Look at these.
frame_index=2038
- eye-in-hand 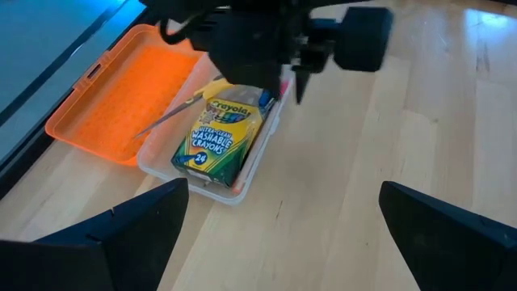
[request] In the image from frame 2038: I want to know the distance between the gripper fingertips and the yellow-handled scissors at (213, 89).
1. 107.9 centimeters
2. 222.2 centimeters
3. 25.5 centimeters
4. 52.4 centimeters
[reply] 3
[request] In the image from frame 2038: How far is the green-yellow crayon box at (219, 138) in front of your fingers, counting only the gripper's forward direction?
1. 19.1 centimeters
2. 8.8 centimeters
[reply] 1
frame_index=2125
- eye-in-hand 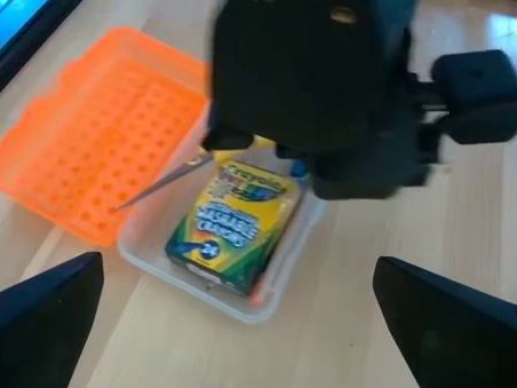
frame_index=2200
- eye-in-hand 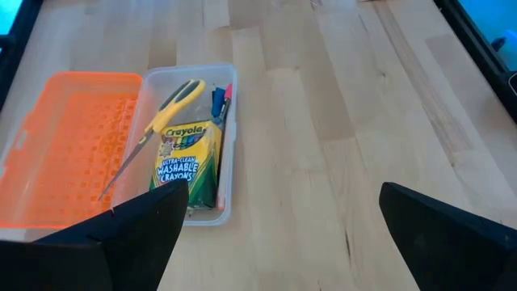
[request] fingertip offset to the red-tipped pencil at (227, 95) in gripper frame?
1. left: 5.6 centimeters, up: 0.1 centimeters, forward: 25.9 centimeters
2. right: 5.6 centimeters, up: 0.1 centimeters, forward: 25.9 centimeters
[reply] 1
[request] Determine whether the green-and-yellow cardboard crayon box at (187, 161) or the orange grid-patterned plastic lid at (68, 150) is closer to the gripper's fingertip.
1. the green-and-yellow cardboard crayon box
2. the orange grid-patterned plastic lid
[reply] 1
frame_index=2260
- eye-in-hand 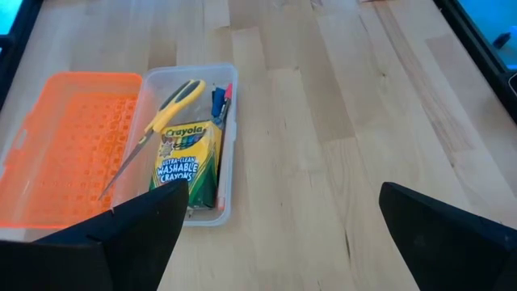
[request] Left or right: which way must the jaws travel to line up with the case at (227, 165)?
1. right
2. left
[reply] 2
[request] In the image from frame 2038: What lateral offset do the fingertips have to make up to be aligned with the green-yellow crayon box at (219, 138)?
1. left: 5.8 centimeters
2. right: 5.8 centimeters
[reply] 1
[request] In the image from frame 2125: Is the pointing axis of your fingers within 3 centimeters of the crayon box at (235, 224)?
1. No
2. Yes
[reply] 1
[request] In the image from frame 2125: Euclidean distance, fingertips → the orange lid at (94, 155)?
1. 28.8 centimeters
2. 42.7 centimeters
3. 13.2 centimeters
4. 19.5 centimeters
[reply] 1
